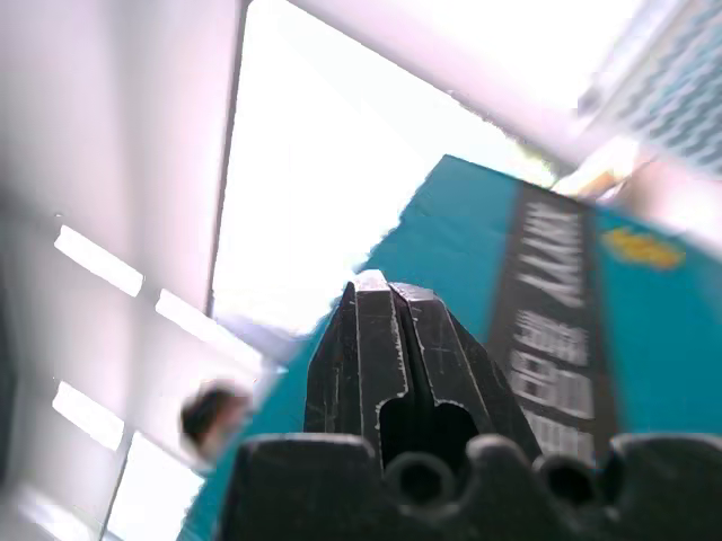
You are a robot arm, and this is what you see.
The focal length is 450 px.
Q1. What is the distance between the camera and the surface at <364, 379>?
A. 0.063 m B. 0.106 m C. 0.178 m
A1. A

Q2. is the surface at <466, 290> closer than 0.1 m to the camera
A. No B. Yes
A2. A

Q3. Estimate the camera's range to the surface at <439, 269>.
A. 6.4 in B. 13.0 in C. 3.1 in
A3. A

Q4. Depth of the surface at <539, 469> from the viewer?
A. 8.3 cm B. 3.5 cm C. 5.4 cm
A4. C

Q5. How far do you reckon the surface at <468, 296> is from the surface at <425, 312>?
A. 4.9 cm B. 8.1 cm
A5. B

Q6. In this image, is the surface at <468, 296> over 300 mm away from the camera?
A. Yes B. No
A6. B

